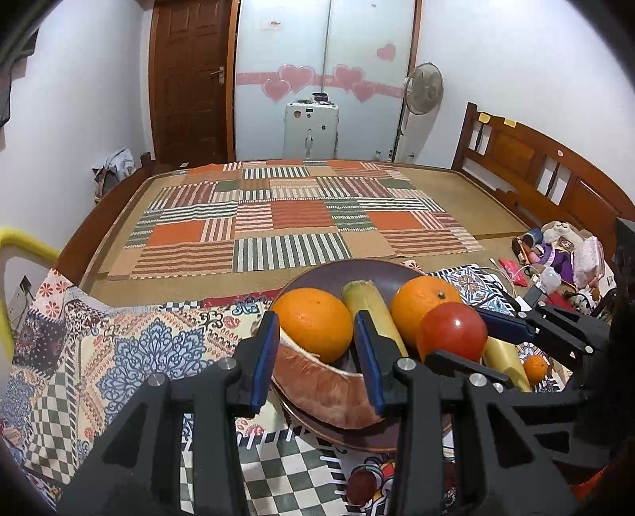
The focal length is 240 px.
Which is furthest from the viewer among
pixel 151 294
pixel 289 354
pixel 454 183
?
pixel 454 183

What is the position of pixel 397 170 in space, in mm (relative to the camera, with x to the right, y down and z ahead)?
(429, -468, 1223)

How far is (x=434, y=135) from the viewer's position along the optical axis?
1.621 meters

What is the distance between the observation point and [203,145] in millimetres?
2165

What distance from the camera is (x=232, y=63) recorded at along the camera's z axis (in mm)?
1287

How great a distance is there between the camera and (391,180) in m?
1.077

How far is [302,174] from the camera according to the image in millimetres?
1020

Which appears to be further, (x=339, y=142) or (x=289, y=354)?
(x=339, y=142)

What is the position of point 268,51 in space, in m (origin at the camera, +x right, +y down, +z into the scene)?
(-0.379, -1.555, 1.341)

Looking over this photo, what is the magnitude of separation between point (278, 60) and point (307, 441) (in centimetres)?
209.1

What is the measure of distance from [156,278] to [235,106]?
65.09 inches

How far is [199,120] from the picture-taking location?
6.519ft

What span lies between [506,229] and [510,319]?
1051mm

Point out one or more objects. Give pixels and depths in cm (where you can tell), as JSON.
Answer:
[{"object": "patchwork mat", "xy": [285, 222], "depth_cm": 71.0}, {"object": "small dark fruit", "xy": [359, 486]}, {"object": "round red fruit", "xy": [453, 332], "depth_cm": 12.4}, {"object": "patterned cloth", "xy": [130, 349], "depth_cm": 17.5}, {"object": "wooden headboard", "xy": [536, 167]}, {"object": "dark brown plate", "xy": [349, 267], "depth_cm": 26.1}]

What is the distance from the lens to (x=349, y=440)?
125mm

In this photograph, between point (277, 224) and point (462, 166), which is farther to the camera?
point (462, 166)

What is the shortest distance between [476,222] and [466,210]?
0.104m

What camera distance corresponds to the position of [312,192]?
2.901 feet
